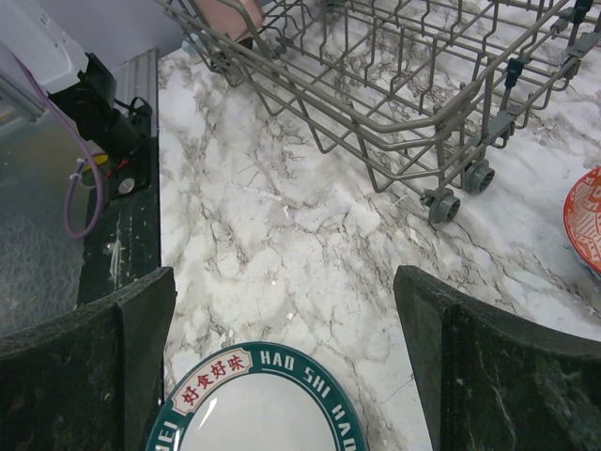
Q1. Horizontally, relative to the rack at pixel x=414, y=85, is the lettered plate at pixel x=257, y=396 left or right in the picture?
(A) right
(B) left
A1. (B) left

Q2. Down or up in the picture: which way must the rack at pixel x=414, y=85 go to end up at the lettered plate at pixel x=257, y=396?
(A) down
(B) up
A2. (A) down

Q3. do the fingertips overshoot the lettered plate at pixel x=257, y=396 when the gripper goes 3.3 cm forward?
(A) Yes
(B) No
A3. (A) Yes

